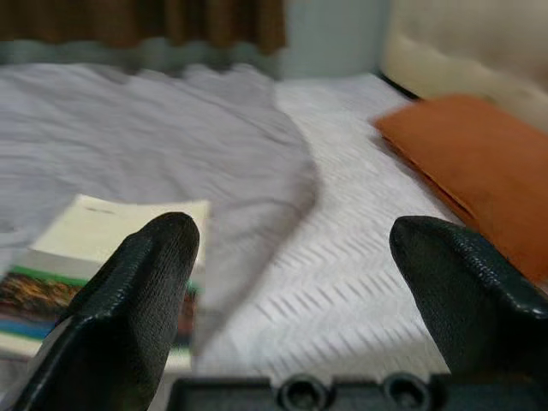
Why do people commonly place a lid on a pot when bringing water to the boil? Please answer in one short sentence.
A lid retains heat, so the water boils sooner.

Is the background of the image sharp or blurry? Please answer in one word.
Blurry.

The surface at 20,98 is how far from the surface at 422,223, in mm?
1046 mm

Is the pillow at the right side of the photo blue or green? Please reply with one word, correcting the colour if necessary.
Orange.

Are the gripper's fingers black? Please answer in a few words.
Yes, they are black.

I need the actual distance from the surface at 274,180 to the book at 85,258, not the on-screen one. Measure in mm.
319 mm

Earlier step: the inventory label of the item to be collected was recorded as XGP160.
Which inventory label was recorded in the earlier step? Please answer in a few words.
The label was XGP160.

